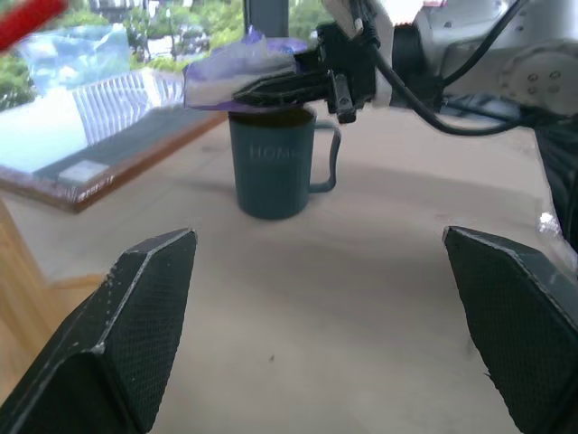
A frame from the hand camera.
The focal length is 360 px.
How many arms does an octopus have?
Eight
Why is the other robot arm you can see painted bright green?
That arm isn't bright green; it is white or light grey with black parts.
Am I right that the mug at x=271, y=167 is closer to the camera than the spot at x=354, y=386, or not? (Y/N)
N.
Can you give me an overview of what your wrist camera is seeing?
A dark mug with a handle stands on a pale tabletop, and another robot arm is holding a purple and white item over it. A flat panel with a brown edge lies to the left, and greenery shows through the window behind. Two dark textured gripper fingers reach in from the lower corners.
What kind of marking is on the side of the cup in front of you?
Printed capital letters
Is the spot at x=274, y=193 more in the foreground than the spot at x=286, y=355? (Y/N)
N.
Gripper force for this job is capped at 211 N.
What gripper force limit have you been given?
211 N
